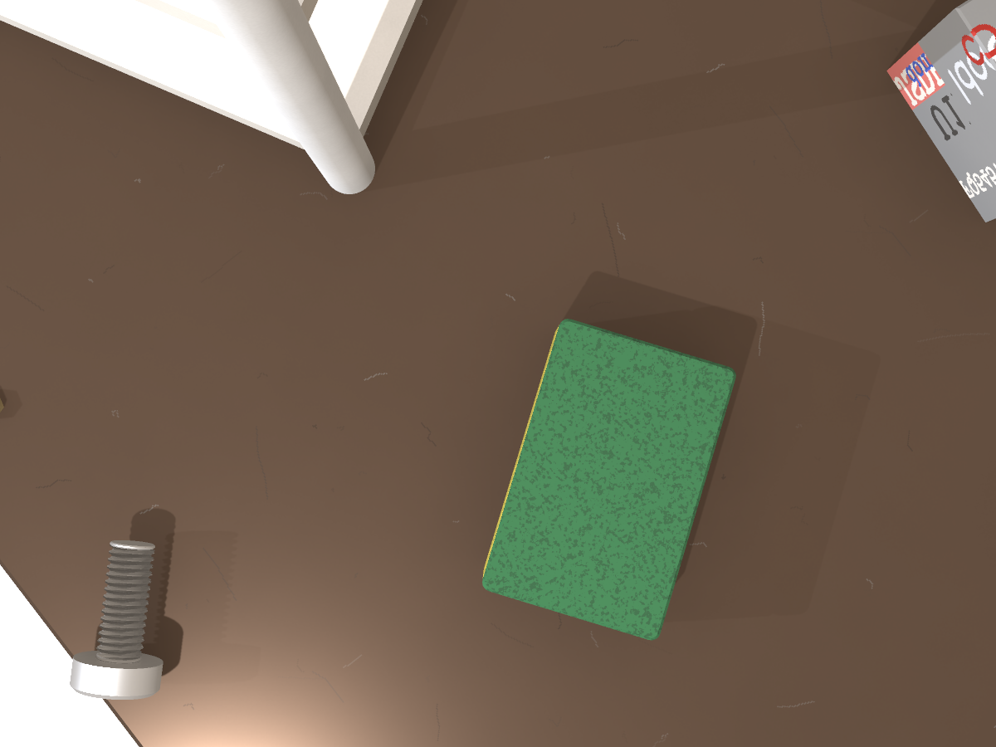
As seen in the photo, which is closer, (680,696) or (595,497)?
(595,497)

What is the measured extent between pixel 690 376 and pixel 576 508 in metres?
0.058

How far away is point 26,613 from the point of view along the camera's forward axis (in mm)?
1080

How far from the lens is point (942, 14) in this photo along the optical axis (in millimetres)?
474

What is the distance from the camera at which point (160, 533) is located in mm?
467

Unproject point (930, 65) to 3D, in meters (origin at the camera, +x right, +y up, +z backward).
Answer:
(0.147, 0.104, -0.438)

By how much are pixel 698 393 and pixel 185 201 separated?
198mm

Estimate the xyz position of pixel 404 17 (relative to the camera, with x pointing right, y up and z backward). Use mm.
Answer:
(-33, 127, -461)

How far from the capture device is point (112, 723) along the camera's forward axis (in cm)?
107.7

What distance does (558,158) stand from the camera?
0.472 metres

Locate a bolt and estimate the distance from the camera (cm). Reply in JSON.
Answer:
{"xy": [121, 632], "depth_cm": 44.5}

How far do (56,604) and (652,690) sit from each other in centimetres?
21.7

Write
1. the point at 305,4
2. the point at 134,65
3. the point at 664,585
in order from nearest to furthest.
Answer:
the point at 305,4 < the point at 664,585 < the point at 134,65

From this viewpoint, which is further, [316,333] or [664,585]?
[316,333]

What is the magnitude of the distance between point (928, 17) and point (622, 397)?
186 mm

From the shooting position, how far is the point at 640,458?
0.431 meters

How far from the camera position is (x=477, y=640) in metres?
0.465

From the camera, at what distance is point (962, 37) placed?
40.8 centimetres
